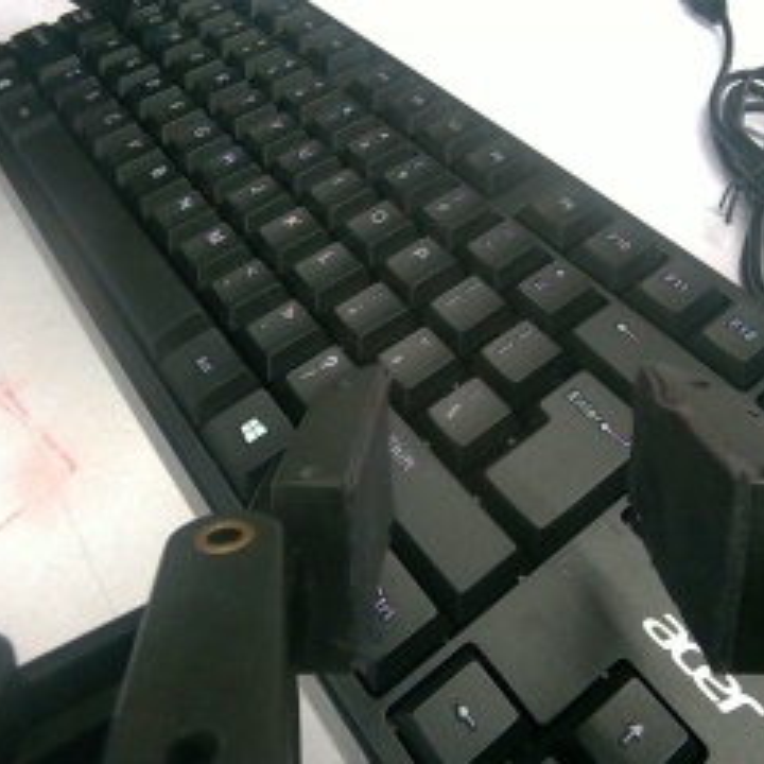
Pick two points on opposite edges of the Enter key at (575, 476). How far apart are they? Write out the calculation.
Actual size ≈ 2.0 cm
Opposite edges: (533, 434), (603, 504)
Size in pixels = √((603 - 533)² + (504 - 434)²) = 99 px
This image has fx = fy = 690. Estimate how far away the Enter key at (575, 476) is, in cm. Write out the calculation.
Distance = focal length · actual size / size in pixels = 690 · 2.0 / 99 = 13.9 cm
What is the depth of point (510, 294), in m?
0.169
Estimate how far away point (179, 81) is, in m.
0.239
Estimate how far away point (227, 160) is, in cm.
20.6
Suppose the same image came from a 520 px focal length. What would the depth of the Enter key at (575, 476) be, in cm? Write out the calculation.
Distance = focal length · actual size / size in pixels = 520 · 2.0 / 99 = 10.5 cm
